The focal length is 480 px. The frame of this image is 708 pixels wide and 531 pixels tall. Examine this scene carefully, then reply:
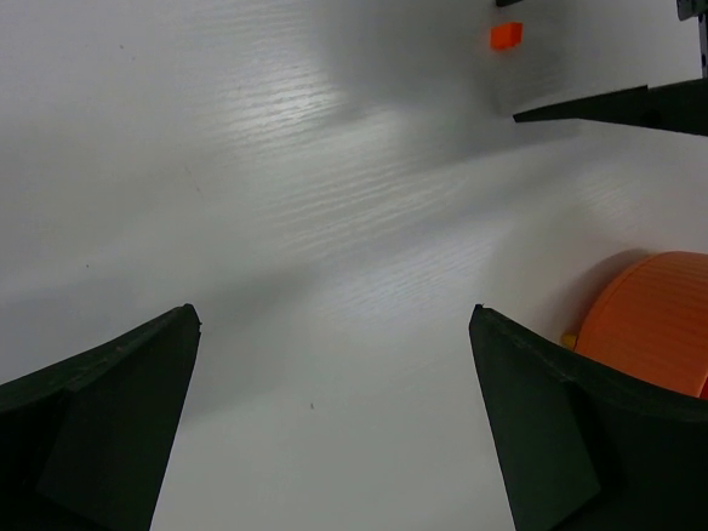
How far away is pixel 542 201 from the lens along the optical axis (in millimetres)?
288

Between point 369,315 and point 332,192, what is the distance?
0.071 m

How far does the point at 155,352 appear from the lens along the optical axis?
0.119 metres

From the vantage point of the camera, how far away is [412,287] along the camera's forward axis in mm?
268

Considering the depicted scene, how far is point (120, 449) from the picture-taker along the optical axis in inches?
3.98

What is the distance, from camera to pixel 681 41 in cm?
30.1

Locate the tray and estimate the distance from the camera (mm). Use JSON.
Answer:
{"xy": [671, 314], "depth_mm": 258}

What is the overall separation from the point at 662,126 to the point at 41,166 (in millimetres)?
253

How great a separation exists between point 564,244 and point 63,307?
28.0 centimetres

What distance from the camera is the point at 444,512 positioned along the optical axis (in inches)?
12.44

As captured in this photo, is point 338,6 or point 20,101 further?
point 338,6

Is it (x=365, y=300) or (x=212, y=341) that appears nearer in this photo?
(x=212, y=341)

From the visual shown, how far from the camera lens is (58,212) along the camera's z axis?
197 millimetres

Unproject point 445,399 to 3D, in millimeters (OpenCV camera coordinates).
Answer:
(57, 83, 295)

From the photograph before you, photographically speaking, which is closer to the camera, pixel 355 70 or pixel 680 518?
pixel 680 518

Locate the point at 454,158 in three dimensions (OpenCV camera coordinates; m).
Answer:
(0.055, -0.059, 0.259)

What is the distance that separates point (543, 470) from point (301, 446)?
19.2 centimetres

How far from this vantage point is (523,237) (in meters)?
0.289
